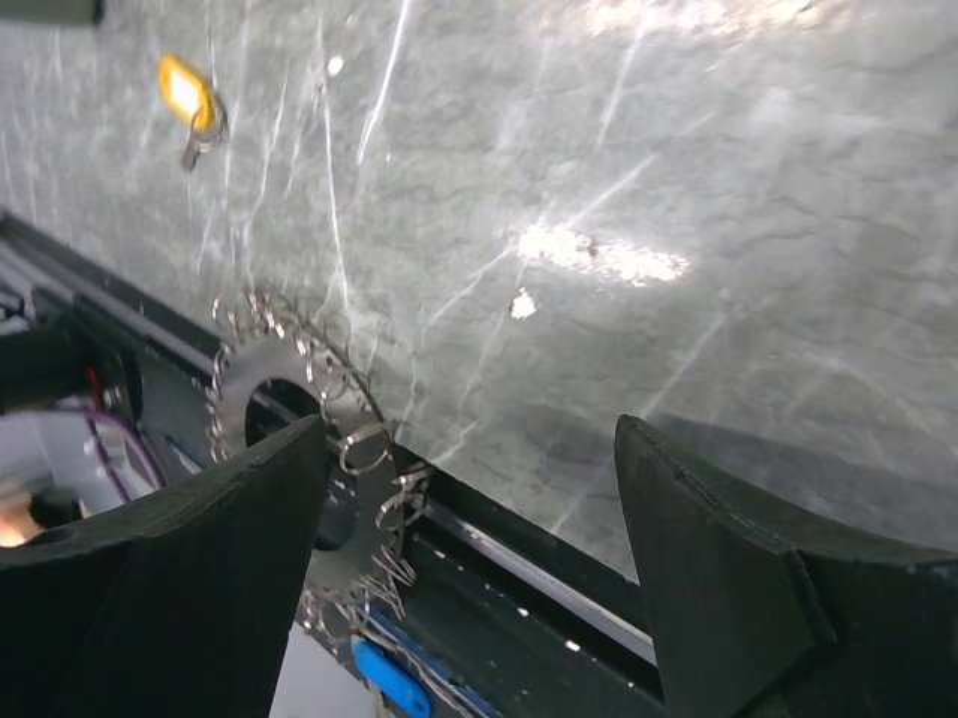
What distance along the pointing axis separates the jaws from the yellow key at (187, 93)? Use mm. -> 175 millimetres
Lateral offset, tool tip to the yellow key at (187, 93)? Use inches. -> left 5.2 inches
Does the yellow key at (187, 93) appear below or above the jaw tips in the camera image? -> above
